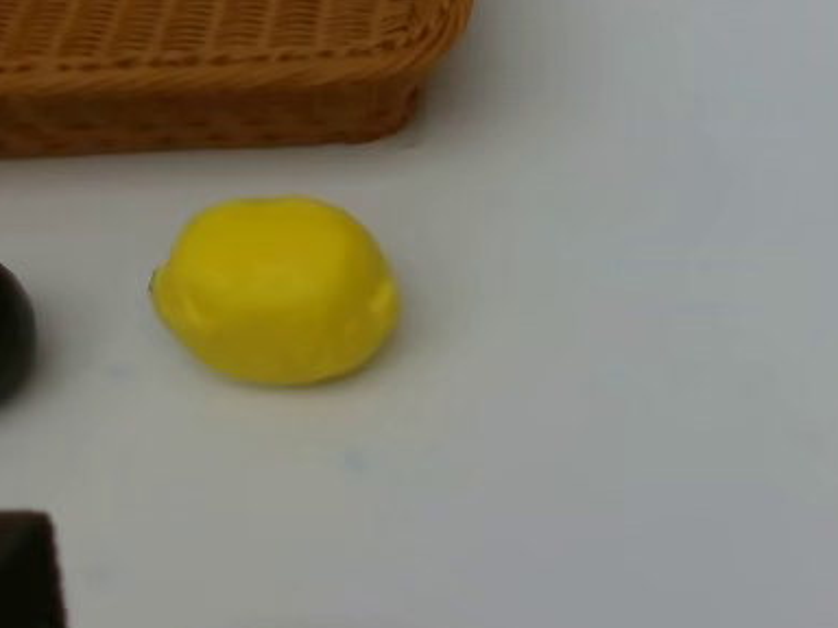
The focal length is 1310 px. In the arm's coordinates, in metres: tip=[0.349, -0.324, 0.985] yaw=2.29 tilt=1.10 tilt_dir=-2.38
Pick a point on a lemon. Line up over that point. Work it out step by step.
Lemon: at (273, 293)
Where the gripper would land: below the picture
Error right in the picture ~ -0.091 m
Error up in the picture ~ 0.213 m
Picture right, in the arm's axes = (cos(yaw), sin(yaw)) = (cos(2.29), sin(2.29)) = (-0.659, 0.752)
Picture up, in the arm's axes = (-sin(yaw), cos(yaw)) = (-0.752, -0.659)
Move = error right * picture right + error up * picture up = -0.091 * (-0.659, 0.752) + 0.213 * (-0.752, -0.659) = (-0.100, -0.209) m
Target = tip + move = (0.349, -0.324) + (-0.100, -0.209) = (0.249, -0.533) m
Distance to move = sqrt((-0.100)**2 + (-0.209)**2) = 0.232 m
Lined up to begin with (within 0.02 m)? 0.232 >= 0.02, so no
